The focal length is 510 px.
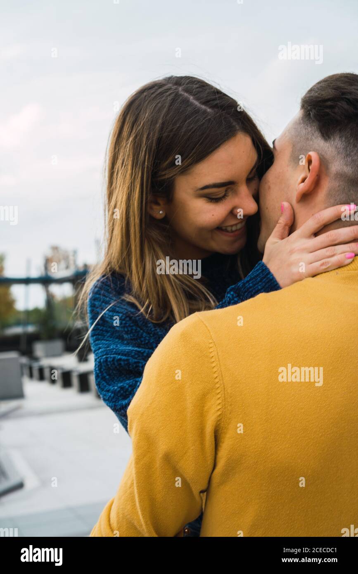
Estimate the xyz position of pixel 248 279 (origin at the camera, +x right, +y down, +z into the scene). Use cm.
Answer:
(18, -2, 133)

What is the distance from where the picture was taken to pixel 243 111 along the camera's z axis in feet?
5.74

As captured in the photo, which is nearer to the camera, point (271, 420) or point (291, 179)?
point (271, 420)

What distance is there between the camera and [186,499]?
0.99m

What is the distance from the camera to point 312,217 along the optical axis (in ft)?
3.87

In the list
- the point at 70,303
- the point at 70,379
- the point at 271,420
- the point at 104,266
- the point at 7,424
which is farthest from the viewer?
the point at 70,303

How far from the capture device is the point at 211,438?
0.89 metres

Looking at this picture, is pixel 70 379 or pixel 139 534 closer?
pixel 139 534

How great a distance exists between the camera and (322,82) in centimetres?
131

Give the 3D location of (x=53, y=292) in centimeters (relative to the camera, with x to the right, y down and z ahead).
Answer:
(-601, 29, 2441)

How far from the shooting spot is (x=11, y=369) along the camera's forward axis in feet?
36.7

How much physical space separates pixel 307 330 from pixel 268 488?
30 centimetres

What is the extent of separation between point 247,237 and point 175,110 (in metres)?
0.53

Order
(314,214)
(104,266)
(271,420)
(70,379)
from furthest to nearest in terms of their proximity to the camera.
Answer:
1. (70,379)
2. (104,266)
3. (314,214)
4. (271,420)

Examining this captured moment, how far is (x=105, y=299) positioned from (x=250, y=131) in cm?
75

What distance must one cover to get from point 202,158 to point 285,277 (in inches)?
22.3

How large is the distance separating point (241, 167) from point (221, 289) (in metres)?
0.52

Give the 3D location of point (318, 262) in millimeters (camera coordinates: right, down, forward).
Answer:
(304, -54, 1105)

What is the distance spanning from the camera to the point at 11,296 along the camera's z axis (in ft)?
102

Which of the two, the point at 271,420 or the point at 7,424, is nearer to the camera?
the point at 271,420

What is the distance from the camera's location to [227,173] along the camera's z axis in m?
1.59
